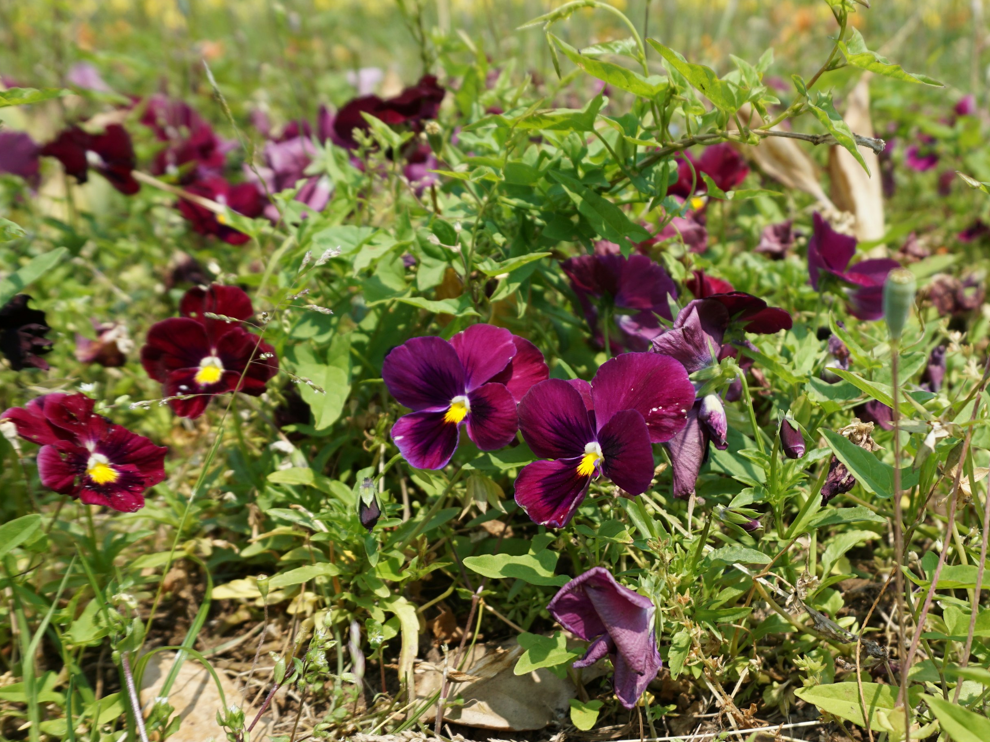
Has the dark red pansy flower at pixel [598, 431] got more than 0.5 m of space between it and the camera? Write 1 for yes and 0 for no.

0

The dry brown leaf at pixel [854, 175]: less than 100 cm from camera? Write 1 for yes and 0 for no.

1

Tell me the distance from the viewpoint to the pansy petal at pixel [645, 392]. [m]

0.377 m

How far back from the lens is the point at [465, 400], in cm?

39.7 cm

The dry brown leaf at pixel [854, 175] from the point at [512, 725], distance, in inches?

14.3 in

